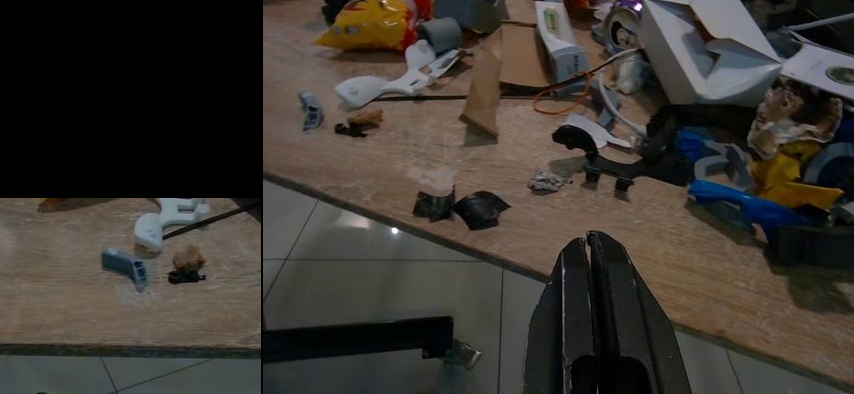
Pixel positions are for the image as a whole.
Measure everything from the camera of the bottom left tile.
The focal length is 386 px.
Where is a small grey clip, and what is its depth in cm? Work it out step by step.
Location: (127, 267)
Edges: (102, 251), (148, 280)
Span in the image = √((148 - 102)² + (280 - 251)²) = 54 px
True span ≈ 3.4 cm
Depth = focal length × true span / span in the image = 386 × 3.4 / 54 = 24.3 cm
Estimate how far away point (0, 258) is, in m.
0.246
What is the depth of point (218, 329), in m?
0.207
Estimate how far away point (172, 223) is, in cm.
27.3
